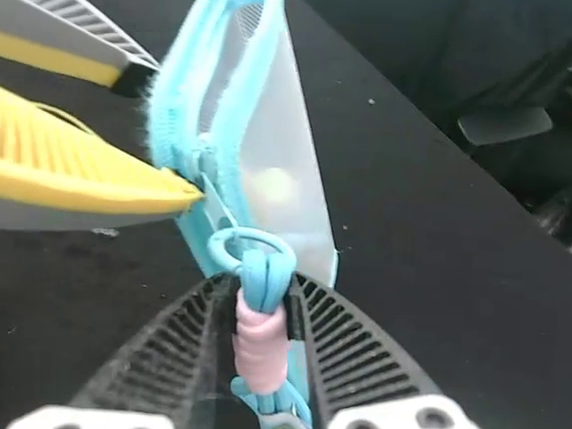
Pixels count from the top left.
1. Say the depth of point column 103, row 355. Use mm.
257 mm or so.
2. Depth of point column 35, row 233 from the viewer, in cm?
Approximately 28.1 cm.
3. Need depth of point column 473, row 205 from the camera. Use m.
0.422 m, roughly.
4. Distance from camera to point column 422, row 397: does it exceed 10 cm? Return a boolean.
False
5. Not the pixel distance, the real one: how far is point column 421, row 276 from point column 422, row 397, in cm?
My estimate is 29.0 cm.
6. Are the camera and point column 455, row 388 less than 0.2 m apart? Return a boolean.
False
